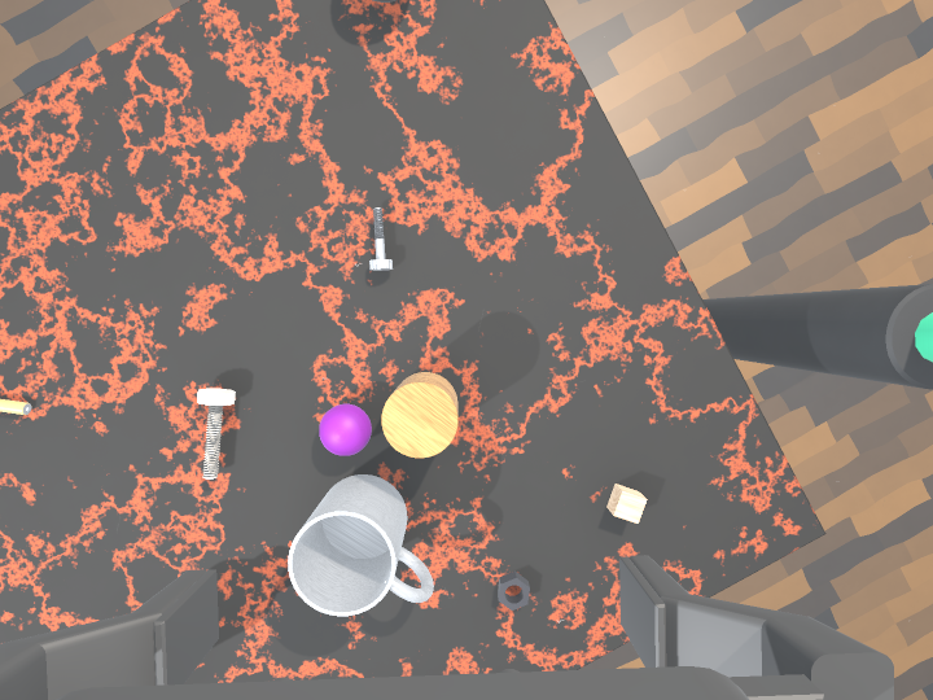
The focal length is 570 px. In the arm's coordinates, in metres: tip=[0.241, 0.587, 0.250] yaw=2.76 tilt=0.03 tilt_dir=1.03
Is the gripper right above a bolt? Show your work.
Bolt: pixel (380, 245)
Where the gripper would land: (444, 410)
Gap right in the image ≈ -0.052 m
Gap up in the image ≈ 0.129 m
Image right, in the arm's axes = (cos(yaw), sin(yaw)) = (cos(2.76), sin(2.76)) = (-0.928, 0.372)
Image up, in the arm's axes = (-sin(yaw), cos(yaw)) = (-0.372, -0.928)
Move = gap right · image right + gap up · image up = -0.052 · (-0.928, 0.372) + 0.129 · (-0.372, -0.928) = (0.000, -0.139) m
New position = tip + move = (0.241, 0.587) + (0.000, -0.139) = (0.241, 0.448) m
Distance to move = √(0.000² + (-0.139)²) = 0.139 m
Lined up (within 0.02 m)? 0.139 ≥ 0.02, so no
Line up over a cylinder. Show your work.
Cylinder: pixel (421, 415)
Where the gripper would land: (444, 410)
Gap right in the image ≈ -0.017 m
Gap up in the image ≈ -0.003 m
Image right, in the arm's axes = (cos(yaw), sin(yaw)) = (cos(2.76), sin(2.76)) = (-0.928, 0.372)
Image up, in the arm's axes = (-sin(yaw), cos(yaw)) = (-0.372, -0.928)
Move = gap right · image right + gap up · image up = -0.017 · (-0.928, 0.372) + (-0.003) · (-0.372, -0.928) = (0.017, -0.004) m
New position = tip + move = (0.241, 0.587) + (0.017, -0.004) = (0.258, 0.583) m
Distance to move = √(0.017² + (-0.004)²) = 0.017 m
Lined up already (within 0.02 m)? 0.017 < 0.02, so yes
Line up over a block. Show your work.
Block: pixel (626, 503)
Where the gripper would land: (444, 410)
Gap right in the image ≈ 0.149 m
Gap up in the image ≈ -0.092 m
Image right, in the arm's axes = (cos(yaw), sin(yaw)) = (cos(2.76), sin(2.76)) = (-0.928, 0.372)
Image up, in the arm's axes = (-sin(yaw), cos(yaw)) = (-0.372, -0.928)
Move = gap right · image right + gap up · image up = 0.149 · (-0.928, 0.372) + (-0.092) · (-0.372, -0.928) = (-0.104, 0.141) m
New position = tip + move = (0.241, 0.587) + (-0.104, 0.141) = (0.137, 0.728) m
Distance to move = √((-0.104)² + 0.141²) = 0.175 m
Lined up already (within 0.02 m)? 0.175 ≥ 0.02, so no
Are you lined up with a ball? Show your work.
Ball: pixel (345, 429)
Where the gripper would land: (444, 410)
Gap right in the image ≈ -0.080 m
Gap up in the image ≈ -0.018 m
Image right, in the arm's axes = (cos(yaw), sin(yaw)) = (cos(2.76), sin(2.76)) = (-0.928, 0.372)
Image up, in the arm's axes = (-sin(yaw), cos(yaw)) = (-0.372, -0.928)
Move = gap right · image right + gap up · image up = -0.080 · (-0.928, 0.372) + (-0.018) · (-0.372, -0.928) = (0.081, -0.013) m
New position = tip + move = (0.241, 0.587) + (0.081, -0.013) = (0.322, 0.574) m
Distance to move = √(0.081² + (-0.013)²) = 0.082 m
Lined up (within 0.02 m)? 0.082 ≥ 0.02, so no
